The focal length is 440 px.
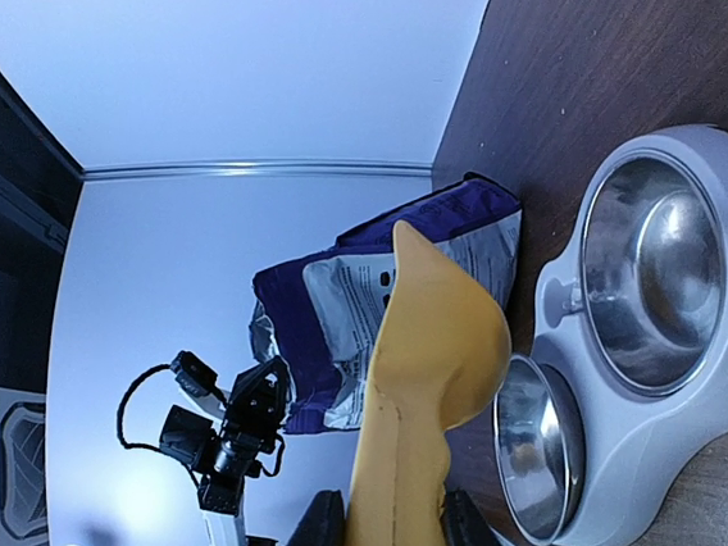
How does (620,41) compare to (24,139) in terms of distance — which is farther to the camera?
(24,139)

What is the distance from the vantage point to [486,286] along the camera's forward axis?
417mm

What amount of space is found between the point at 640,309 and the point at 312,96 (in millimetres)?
750

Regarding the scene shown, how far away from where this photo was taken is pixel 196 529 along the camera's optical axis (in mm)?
768

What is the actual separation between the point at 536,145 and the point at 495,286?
0.151m

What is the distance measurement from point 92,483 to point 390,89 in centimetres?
106.6

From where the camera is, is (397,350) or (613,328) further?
(613,328)

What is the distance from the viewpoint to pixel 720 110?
0.525 ft

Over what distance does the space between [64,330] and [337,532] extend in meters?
1.102

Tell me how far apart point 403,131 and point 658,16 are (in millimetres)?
732

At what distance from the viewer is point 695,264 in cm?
17.1

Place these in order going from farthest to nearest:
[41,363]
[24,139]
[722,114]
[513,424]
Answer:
[41,363] → [24,139] → [513,424] → [722,114]

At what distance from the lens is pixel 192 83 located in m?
0.762

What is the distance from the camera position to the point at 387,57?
69.9 cm

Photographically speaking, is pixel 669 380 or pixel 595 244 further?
pixel 595 244

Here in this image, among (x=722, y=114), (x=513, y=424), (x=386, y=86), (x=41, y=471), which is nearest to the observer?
(x=722, y=114)

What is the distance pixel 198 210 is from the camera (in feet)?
3.294

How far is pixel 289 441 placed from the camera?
2.791ft

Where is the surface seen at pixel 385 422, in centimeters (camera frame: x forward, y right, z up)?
(10.4, 0.5, -3.7)

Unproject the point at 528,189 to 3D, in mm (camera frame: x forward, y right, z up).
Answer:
(429, 172, 89)

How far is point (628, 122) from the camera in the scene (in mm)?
248

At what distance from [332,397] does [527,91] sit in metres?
0.376

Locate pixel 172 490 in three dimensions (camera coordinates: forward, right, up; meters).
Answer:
(0.792, -0.416, -0.461)
